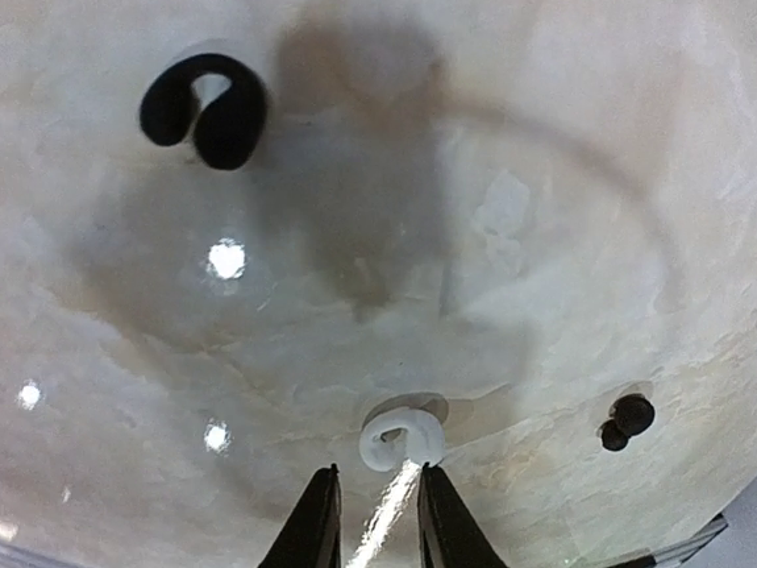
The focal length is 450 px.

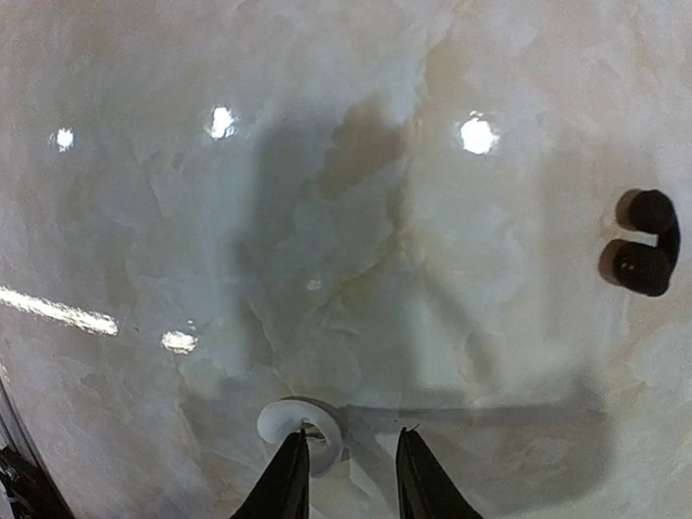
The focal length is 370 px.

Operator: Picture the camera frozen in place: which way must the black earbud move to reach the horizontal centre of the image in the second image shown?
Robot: left
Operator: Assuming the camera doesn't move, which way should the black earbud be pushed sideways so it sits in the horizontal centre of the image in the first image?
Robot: right
